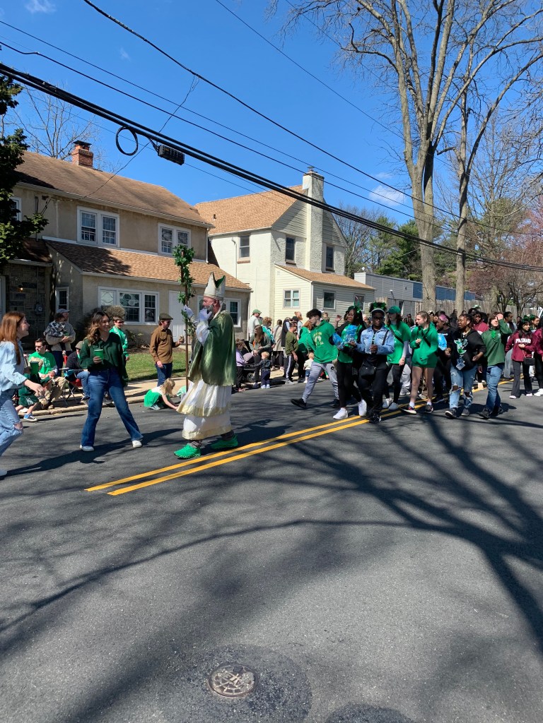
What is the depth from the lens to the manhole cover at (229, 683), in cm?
273.4
